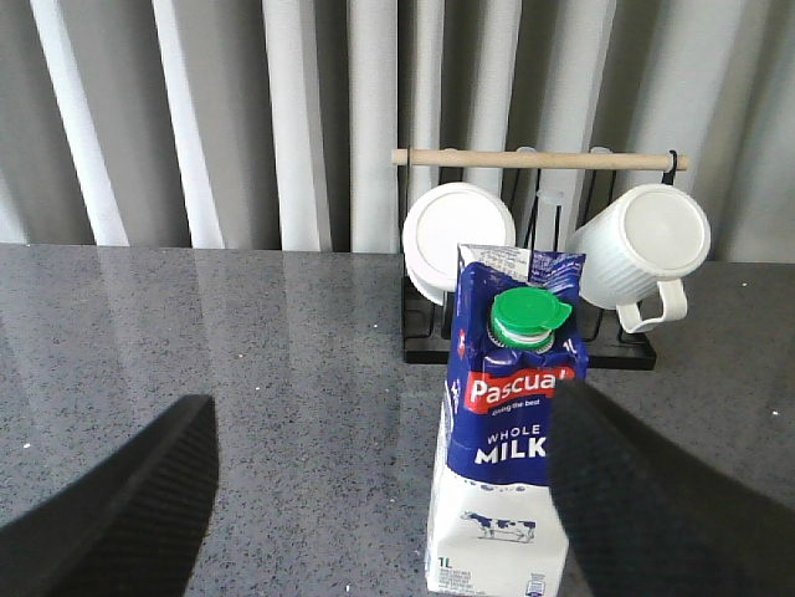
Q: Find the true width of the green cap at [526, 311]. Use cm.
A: 3.0cm
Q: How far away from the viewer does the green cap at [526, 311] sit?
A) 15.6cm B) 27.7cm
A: B) 27.7cm
